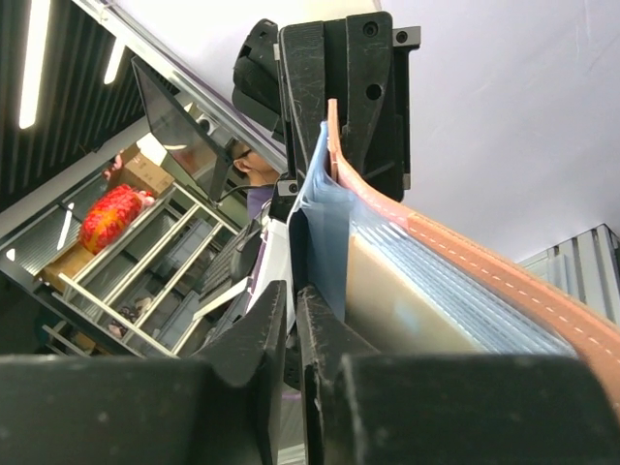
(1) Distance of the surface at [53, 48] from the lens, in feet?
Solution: About 9.5 feet.
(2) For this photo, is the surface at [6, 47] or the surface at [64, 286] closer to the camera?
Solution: The surface at [6, 47].
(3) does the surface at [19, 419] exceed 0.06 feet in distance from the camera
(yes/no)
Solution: Yes.
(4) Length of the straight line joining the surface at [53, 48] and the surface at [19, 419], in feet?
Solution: About 11.9 feet.
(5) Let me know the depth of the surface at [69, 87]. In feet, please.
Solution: About 11.1 feet.
